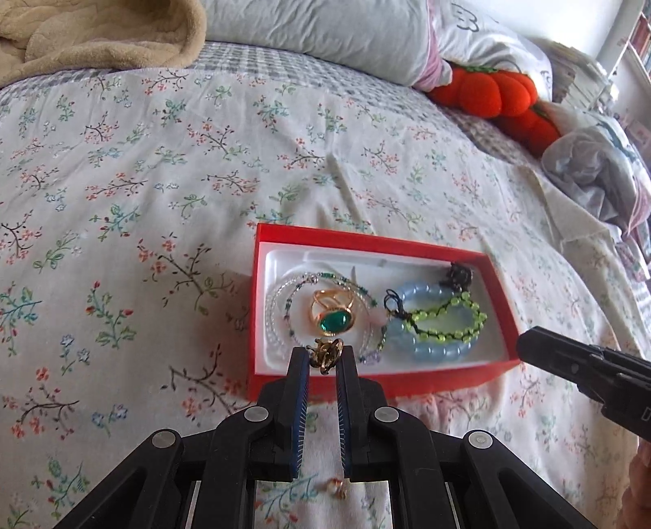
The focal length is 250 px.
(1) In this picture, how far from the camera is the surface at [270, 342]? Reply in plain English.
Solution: Looking through the camera, the surface at [270, 342] is about 15.4 cm away.
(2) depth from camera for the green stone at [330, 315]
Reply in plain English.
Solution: The depth at the green stone at [330, 315] is 16.0 cm.
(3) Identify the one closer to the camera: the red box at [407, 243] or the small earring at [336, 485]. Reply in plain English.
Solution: The red box at [407, 243] and the small earring at [336, 485] differ in depth, and the closer of them is the small earring.
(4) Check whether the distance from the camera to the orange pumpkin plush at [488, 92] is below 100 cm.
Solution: Yes.
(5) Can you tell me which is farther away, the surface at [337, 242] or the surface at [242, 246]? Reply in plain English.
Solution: Of the surface at [337, 242] and the surface at [242, 246], the one with the larger depth is the surface at [242, 246].
